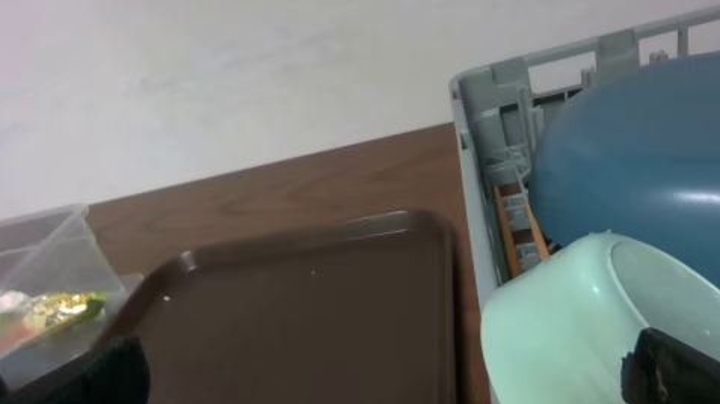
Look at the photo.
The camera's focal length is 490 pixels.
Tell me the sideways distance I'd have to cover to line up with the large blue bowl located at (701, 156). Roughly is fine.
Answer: Right: 6 inches
